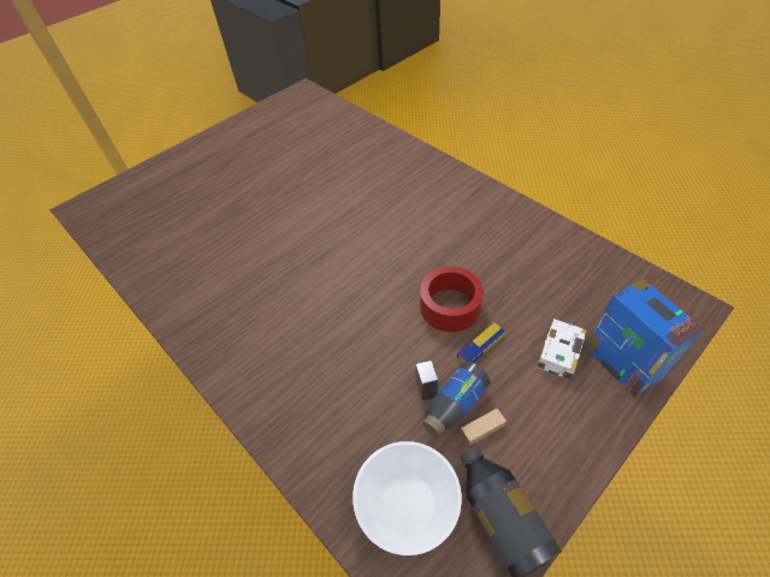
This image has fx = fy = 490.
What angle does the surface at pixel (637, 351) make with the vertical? 0 degrees
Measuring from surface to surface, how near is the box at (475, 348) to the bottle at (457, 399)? 1.3 cm
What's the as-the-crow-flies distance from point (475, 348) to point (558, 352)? 12.3 cm
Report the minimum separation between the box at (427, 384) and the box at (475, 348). 5.6 cm
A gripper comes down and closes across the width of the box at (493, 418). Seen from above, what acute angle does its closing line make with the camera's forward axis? 27 degrees
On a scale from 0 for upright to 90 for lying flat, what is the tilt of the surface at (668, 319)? 90 degrees
